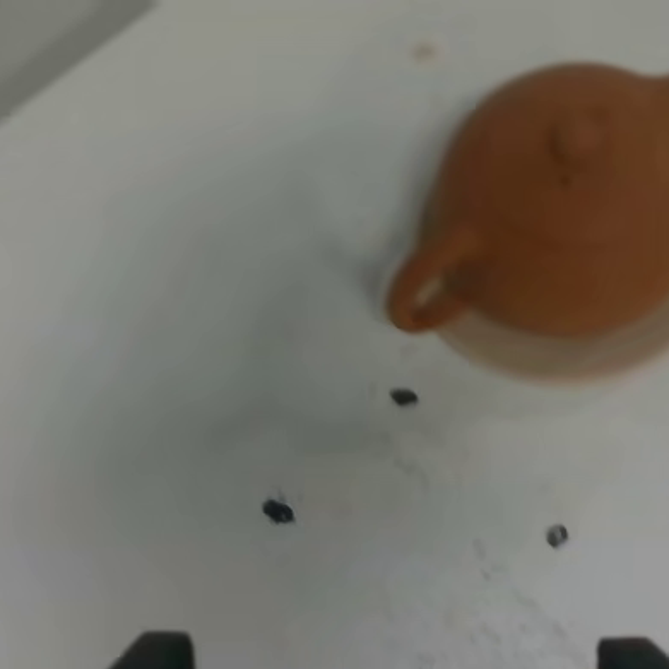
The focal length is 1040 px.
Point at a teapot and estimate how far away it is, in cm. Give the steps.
Pixel: (580, 195)
Opposite edges: (553, 335), (564, 65)
Size in the image = sqrt((564 - 553)**2 + (335 - 65)**2) = 270 px
Actual size ~ 8.9 cm
Depth = focal length * actual size / size in the image = 1040 * 8.9 / 270 = 34.3 cm
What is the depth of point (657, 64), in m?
0.40
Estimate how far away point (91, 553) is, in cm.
37.6
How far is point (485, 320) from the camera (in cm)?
36.8
